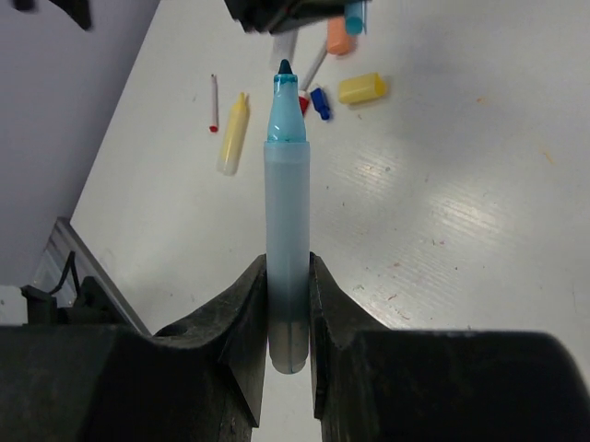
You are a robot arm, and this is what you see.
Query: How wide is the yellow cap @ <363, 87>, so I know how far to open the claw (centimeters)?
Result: about 2.4 cm
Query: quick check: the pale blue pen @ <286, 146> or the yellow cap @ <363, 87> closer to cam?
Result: the pale blue pen
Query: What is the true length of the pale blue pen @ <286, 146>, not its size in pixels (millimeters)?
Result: about 104 mm
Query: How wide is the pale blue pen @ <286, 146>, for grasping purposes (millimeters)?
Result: about 13 mm
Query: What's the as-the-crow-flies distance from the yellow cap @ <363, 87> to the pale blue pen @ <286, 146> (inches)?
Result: about 10.4 in
